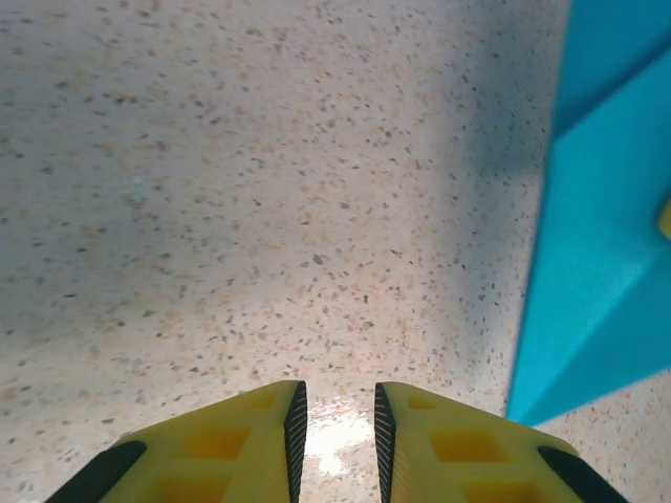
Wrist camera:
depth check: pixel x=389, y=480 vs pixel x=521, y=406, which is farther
pixel x=521, y=406
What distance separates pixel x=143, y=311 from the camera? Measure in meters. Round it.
0.14
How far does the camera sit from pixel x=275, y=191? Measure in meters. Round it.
0.16
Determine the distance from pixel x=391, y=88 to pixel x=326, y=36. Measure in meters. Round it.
0.04
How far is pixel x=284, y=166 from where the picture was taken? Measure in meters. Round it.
0.16
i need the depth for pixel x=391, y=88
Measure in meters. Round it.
0.19
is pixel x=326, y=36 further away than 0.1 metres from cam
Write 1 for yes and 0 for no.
1
